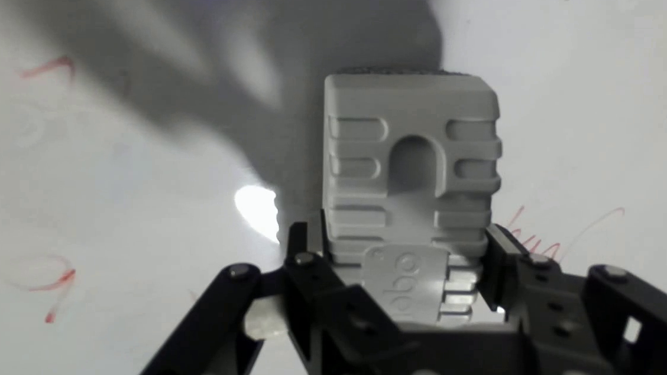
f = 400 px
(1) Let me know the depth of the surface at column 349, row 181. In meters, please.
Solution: It's 0.136 meters away.
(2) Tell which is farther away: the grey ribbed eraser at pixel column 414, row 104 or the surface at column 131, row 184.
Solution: Looks like the surface at column 131, row 184.
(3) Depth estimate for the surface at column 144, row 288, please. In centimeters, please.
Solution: Approximately 20.0 centimeters.
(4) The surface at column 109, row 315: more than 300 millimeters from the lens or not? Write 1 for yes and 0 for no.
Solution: 0
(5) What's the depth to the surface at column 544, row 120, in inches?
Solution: The depth is 8.4 inches.
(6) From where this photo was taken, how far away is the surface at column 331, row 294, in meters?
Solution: Depth: 0.101 meters.
